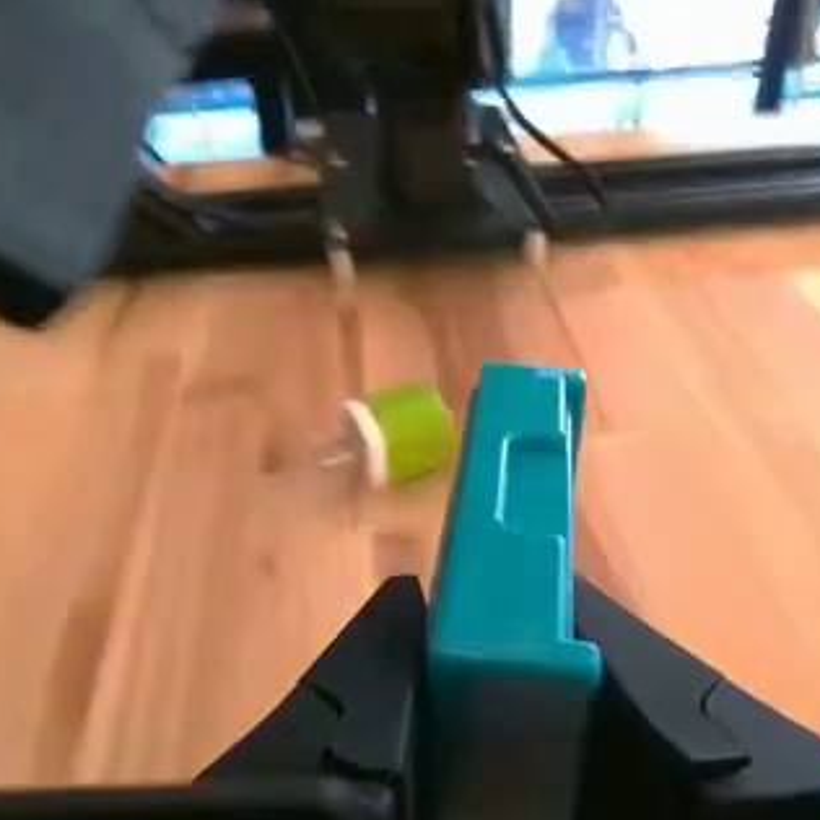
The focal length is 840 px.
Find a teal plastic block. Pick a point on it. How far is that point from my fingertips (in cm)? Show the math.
Where the fingertips would meet: pixel (497, 606), depth ~ 10.9 cm
Teal plastic block: pixel (512, 670), depth ~ 7.4 cm
Forward = object depth - fingertip depth = 7.4 - 10.9 = -3.5 cm
Right of the fingertips ~ -0.2 cm
Down from the fingertips ~ 0.0 cm
Straight-line distance = sqrt(forward**2 + right**2 + down**2) = sqrt((-3.5)**2 + (-0.2)**2 + 0.0**2) = 3.5 cm
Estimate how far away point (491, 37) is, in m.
0.40
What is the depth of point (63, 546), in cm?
30.8
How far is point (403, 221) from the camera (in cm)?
45.8
